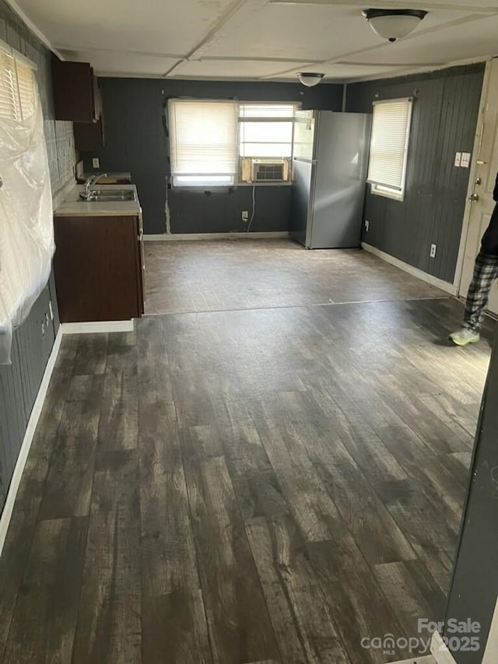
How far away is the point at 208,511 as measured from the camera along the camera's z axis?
2.29 m

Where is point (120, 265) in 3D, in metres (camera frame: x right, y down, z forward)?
(-0.96, -0.50, 4.11)

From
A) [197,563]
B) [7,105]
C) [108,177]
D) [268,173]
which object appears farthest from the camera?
[268,173]

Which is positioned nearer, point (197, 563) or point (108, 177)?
point (197, 563)

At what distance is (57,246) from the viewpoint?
3.96 meters

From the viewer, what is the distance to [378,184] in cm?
682

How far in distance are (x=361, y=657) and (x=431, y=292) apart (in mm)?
4229

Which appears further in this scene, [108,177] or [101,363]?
[108,177]

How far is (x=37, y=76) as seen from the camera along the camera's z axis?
11.8 ft

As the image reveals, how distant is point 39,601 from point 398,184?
571cm

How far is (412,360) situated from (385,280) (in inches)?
83.4

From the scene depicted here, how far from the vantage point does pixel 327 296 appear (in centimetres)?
519

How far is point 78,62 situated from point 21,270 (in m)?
3.09

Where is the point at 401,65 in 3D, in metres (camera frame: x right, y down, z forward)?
(1.44, -2.52, 5.22)

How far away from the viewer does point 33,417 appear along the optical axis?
112 inches

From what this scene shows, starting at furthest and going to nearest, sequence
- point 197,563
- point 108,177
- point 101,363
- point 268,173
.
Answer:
point 268,173
point 108,177
point 101,363
point 197,563

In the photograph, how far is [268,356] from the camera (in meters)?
3.83

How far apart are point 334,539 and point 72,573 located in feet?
3.20

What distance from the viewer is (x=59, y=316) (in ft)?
13.4

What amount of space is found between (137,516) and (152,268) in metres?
4.16

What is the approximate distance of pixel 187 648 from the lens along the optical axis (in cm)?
169

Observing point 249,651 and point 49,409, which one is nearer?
point 249,651

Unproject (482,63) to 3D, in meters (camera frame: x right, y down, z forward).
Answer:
(1.99, -2.28, 4.70)
